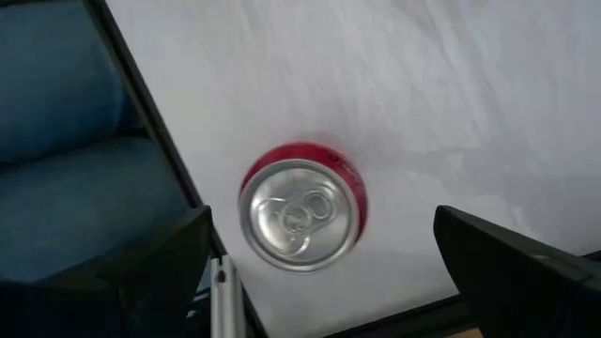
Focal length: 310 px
The estimated depth of the upright red can @ (300, 219) from the camera is fourteen centimetres.
Seen from the camera, the surface at (14, 213) lies at a depth of thirty-six centimetres.
In this image, the depth of the surface at (22, 149) is roughly thirty-eight centimetres.
